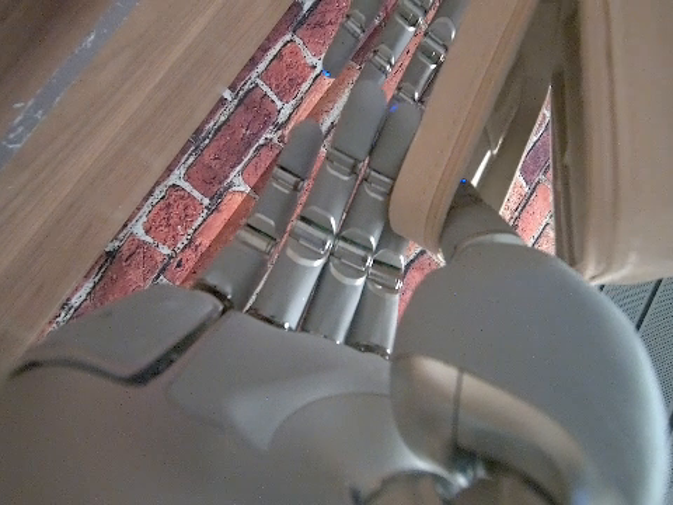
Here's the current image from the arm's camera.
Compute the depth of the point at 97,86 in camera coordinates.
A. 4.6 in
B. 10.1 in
B
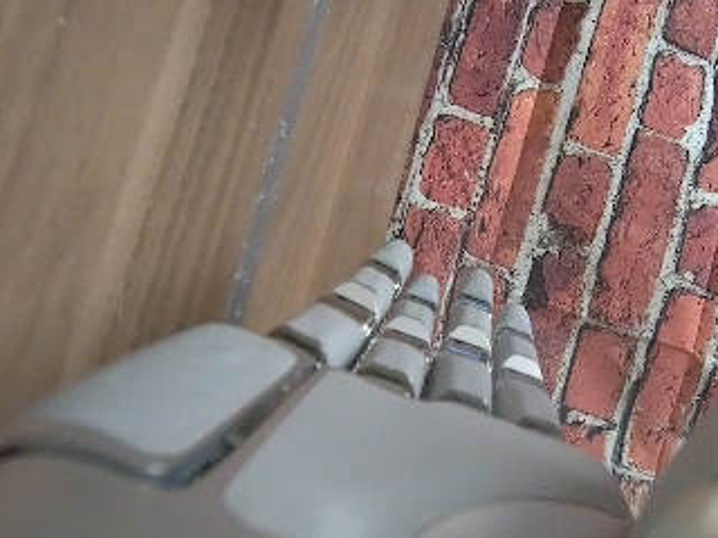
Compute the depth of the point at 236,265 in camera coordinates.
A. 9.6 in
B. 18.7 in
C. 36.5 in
A
